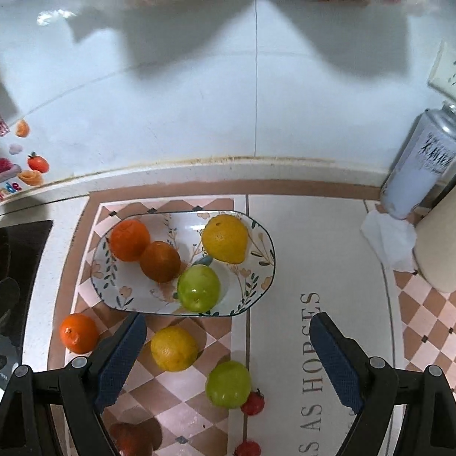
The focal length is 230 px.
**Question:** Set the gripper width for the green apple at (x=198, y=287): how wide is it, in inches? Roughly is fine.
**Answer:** Maybe 2in.

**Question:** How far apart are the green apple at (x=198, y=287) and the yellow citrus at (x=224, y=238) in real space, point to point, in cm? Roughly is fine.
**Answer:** Roughly 7cm in a straight line.

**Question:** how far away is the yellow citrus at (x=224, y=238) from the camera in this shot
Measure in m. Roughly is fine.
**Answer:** Depth: 0.29m.

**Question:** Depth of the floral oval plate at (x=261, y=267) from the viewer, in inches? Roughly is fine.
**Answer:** I'd say 12in.

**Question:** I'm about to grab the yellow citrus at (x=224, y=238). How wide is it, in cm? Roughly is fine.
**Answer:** Around 6cm, I'd say.

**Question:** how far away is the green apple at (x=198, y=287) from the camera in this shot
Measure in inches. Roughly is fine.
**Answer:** It's 10in away.

